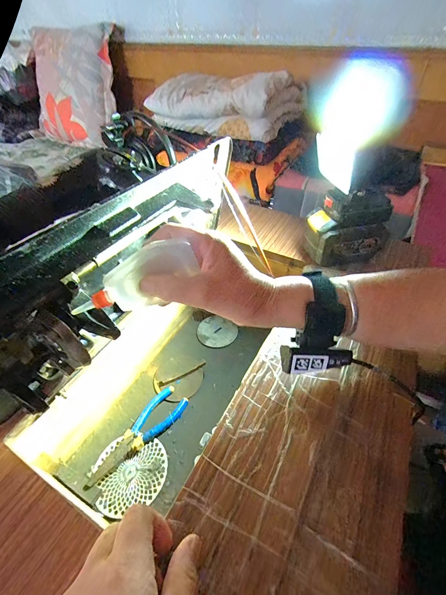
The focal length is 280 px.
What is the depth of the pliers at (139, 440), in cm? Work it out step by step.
Edges: (173, 390), (83, 489)
Real span across the view ≈ 22.2 cm
Span in pixels = √((173 - 83)² + (489 - 390)²) = 134 px
Depth = focal length · real span / span in pixels = 280 · 22.2 / 134 = 46.4 cm
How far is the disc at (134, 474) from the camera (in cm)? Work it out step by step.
Edges: (119, 438), (119, 519)
Real span across the view ≈ 12.6 cm
Span in pixels = 519 - 438 = 81 px
Depth = focal length · real span / span in pixels = 280 · 12.6 / 81 = 43.6 cm
